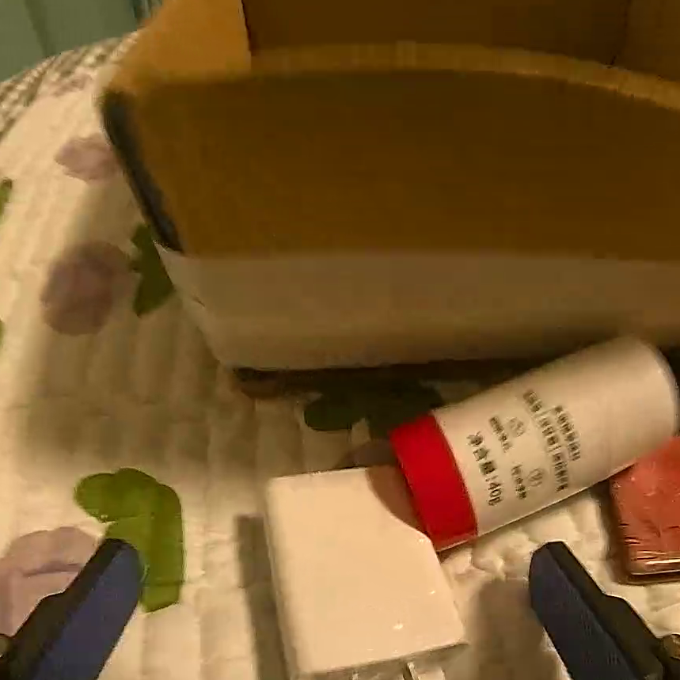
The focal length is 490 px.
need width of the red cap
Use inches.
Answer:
0.5 inches
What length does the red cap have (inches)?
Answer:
1.3 inches
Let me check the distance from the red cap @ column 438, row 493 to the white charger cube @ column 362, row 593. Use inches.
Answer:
1.2 inches
